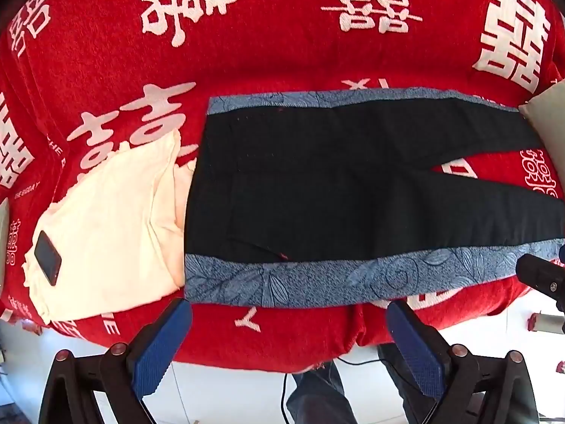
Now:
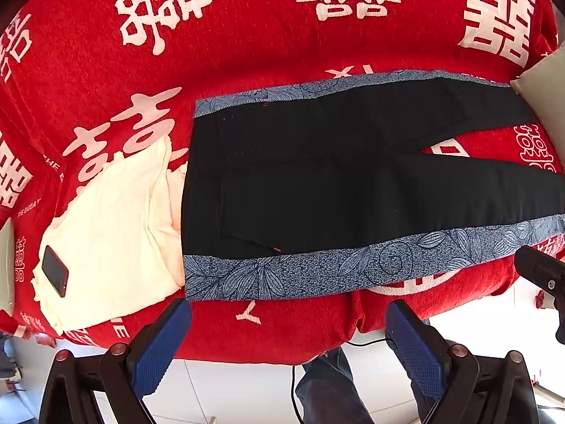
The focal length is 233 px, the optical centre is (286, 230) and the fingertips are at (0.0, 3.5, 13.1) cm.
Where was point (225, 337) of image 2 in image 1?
[221, 342]
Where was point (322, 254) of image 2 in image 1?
[330, 264]
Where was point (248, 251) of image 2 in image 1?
[254, 256]
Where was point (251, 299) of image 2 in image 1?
[253, 306]
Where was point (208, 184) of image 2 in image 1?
[219, 184]
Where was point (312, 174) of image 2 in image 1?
[325, 183]
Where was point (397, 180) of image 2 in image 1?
[408, 196]
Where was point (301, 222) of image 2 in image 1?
[311, 230]
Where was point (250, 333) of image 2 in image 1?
[248, 340]
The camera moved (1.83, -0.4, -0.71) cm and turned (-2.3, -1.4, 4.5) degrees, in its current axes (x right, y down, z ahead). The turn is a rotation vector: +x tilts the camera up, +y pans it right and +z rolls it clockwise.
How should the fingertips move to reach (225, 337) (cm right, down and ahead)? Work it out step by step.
Match in image 1: (221, 342)
Lens distortion: large, but it has little effect on this depth
Corrected for the turn = (221, 342) rotated by (2.3, 1.4, -4.5) degrees = (237, 334)
Disparity in x = 237 − 225 = 12 px
Pixels from centre = 237 − 286 = -49 px
Depth = (focal length × move right − pixels from centre × move ahead) ÷ disparity = (233 × 1.83 − (-49) × (-0.71)) ÷ 12 = (426.39 − 34.79) ÷ 12 = 391.6 ÷ 12 = 32.6 cm
Right of the camera ≈ -9.5 cm
Down from the camera ≈ 16.7 cm
Offset = (right, down, depth) − fingertips = (-9.5, 16.7, 32.6) − (0.0, 3.5, 13.1) = (-9.5, 13.2, 19.5) cm
If I closed now, would that point be between the fingertips? no
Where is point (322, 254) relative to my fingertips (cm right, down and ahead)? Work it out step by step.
Match in image 1: (330, 264)
Lens distortion: small
Corrected for the turn = (330, 264) rotated by (2.3, 1.4, -4.5) degrees = (338, 251)
Disparity in x = 338 − 322 = 16 px
Pixels from centre = 338 − 286 = 52 px
Depth = (focal length × move right − pixels from centre × move ahead) ÷ disparity = (233 × 1.83 − 52 × (-0.71)) ÷ 16 = (426.39 − (-36.92)) ÷ 16 = 463.31 ÷ 16 = 29.0 cm
Right of the camera = (x − centre x) × depth ÷ focal length = (322 − 286) × 29.0 ÷ 233 = 4.5 cm
Down from the camera = (y − centre y) × depth ÷ focal length = (254 − 230) × 29.0 ÷ 233 = 3.0 cm
Offset = (right, down, depth) − fingertips = (4.5, 3.0, 29.0) − (0.0, 3.5, 13.1) = (4.5, -0.5, 15.9) cm
If I closed now, would that point be between the fingertips? no
